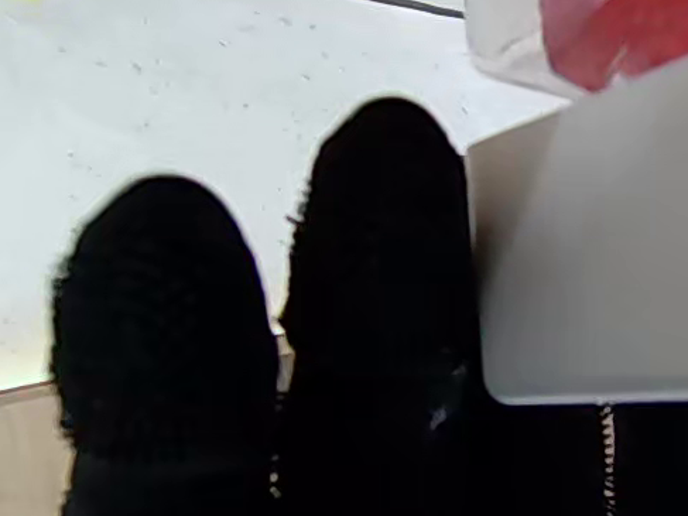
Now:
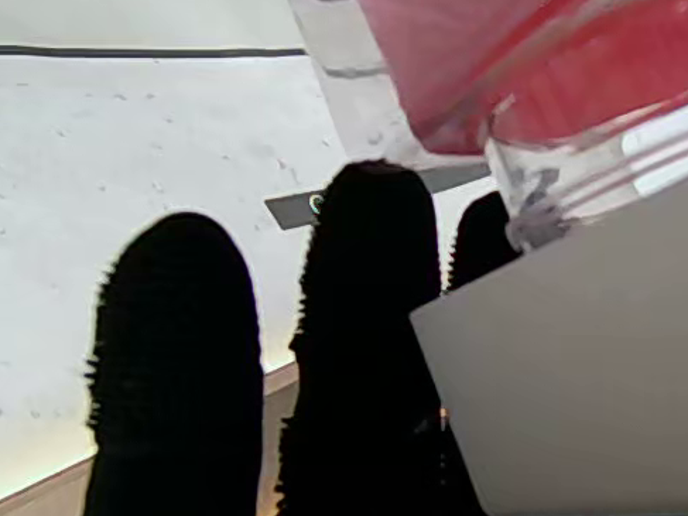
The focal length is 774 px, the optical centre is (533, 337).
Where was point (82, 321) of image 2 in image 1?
hidden
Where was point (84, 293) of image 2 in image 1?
hidden
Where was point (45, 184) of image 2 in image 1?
[196, 89]
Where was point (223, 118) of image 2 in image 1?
[375, 64]
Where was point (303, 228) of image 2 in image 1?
hidden
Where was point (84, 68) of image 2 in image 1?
out of view
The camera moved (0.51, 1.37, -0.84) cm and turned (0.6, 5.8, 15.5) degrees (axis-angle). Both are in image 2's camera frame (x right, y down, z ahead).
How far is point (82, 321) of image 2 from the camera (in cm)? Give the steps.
Match in image 1: hidden, so can't triangulate
Depth ≈ 58.0 cm
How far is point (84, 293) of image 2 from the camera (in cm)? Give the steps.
Match in image 1: hidden, so can't triangulate
Depth ≈ 58.9 cm
